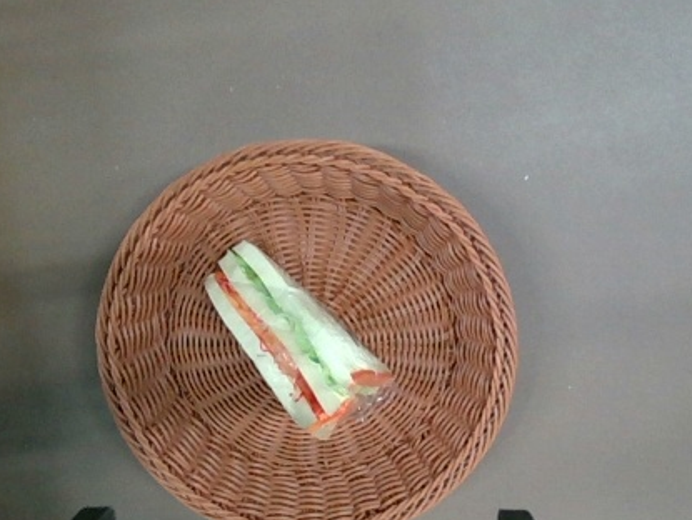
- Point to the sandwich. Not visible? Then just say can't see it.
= column 297, row 342
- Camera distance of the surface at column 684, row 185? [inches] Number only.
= 19.0
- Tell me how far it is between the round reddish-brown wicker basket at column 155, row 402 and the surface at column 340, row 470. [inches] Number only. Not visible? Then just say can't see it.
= 5.9
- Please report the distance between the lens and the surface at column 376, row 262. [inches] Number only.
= 19.0
